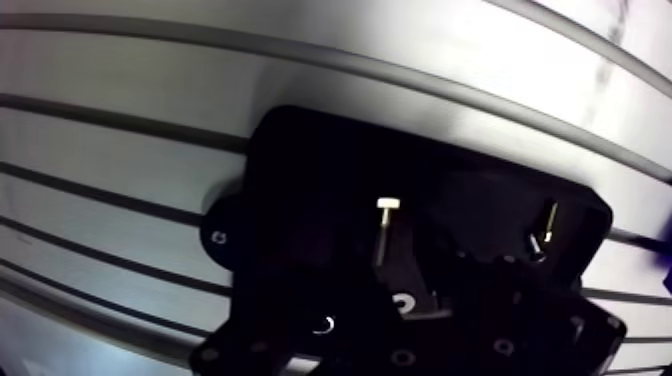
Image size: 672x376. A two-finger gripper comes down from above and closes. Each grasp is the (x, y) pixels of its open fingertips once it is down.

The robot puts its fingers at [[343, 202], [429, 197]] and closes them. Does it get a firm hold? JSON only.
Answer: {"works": true}

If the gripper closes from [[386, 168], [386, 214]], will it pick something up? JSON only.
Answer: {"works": false, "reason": "finger_hits_object"}

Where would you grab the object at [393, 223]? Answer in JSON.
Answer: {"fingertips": [[350, 232], [406, 187]]}

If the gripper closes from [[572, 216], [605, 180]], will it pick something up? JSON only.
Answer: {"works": true}

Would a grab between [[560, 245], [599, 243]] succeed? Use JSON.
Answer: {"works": true}

